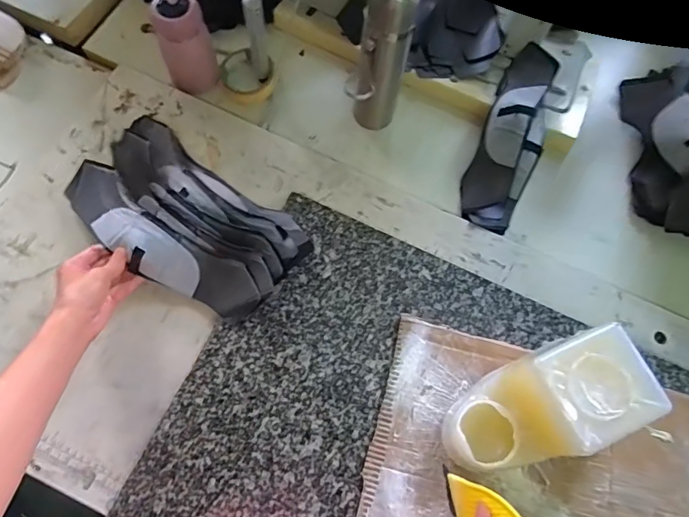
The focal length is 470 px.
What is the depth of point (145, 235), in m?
0.58
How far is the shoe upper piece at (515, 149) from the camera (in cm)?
72.3
